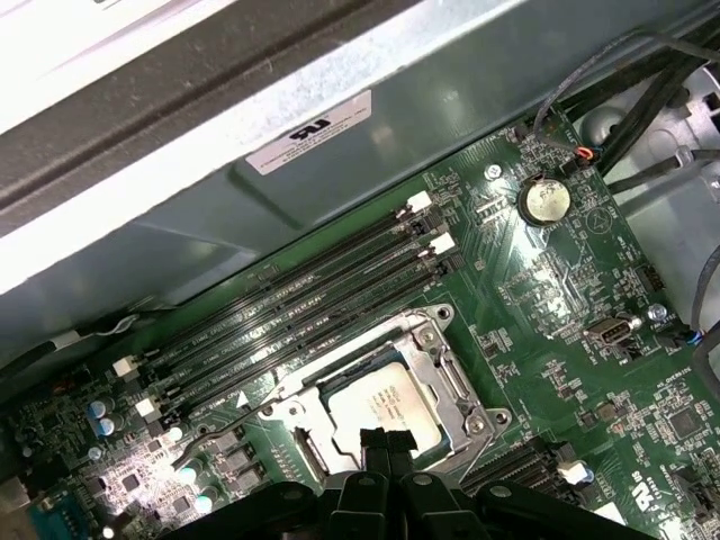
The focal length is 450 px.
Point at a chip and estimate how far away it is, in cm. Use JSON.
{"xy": [686, 422], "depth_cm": 20.6}
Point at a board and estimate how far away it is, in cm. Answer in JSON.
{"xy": [531, 287], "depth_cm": 20.8}
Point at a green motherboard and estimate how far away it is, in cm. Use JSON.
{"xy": [560, 329], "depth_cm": 20.7}
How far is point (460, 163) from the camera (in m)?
0.208
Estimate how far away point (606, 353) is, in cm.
20.7
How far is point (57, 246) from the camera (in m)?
0.061
